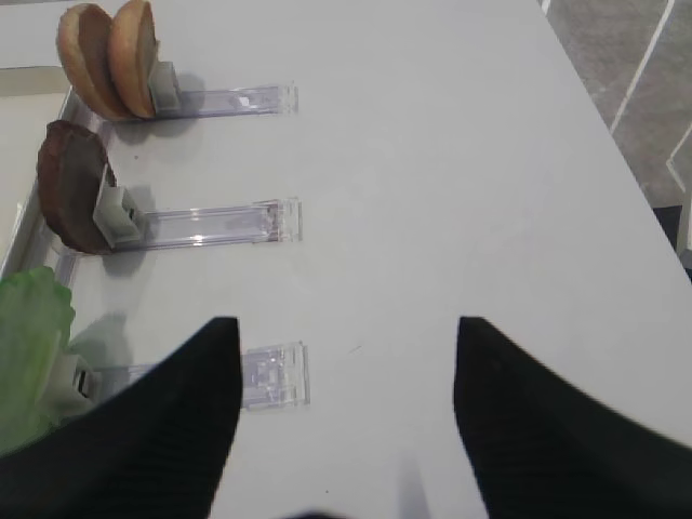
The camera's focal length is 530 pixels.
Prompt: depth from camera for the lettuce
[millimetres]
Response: approx. 285 mm

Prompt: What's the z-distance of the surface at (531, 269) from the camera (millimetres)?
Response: approx. 379 mm

